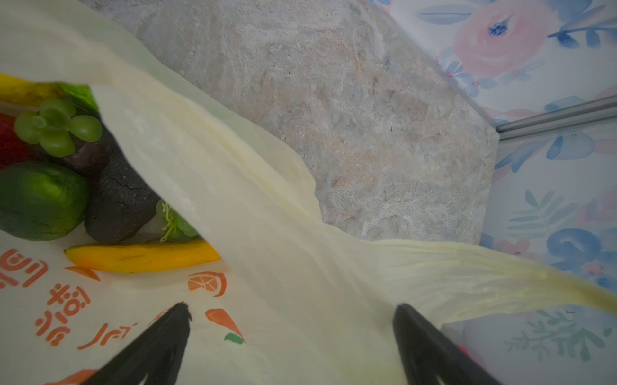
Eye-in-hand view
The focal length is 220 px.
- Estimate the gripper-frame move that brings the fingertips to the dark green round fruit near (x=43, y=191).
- 7.0 inches to the left; 0.8 inches up; 2.8 inches forward
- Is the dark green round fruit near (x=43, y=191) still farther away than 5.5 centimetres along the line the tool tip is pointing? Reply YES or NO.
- YES
